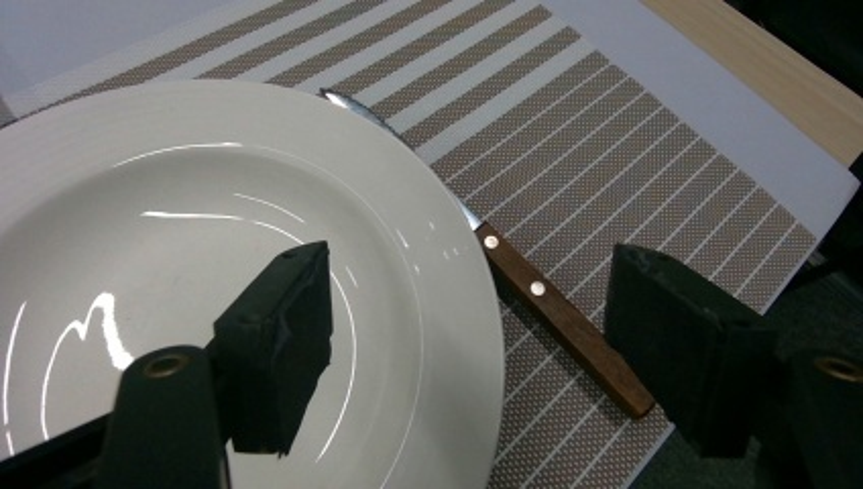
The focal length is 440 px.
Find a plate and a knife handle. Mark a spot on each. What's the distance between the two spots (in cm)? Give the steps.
Plate: pixel (206, 204), depth ≈ 18.0 cm
Knife handle: pixel (558, 318), depth ≈ 17.8 cm
Difference across the image ≈ 15.1 cm
Depth difference = 18.0 - 17.8 = 0.2 cm
Total distance = sqrt(difference across the image^2 + depth difference^2) = sqrt(15.1^2 + 0.2^2) = 15.1 cm
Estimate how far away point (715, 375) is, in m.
0.068
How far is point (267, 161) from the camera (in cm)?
17.7
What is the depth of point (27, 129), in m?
0.162
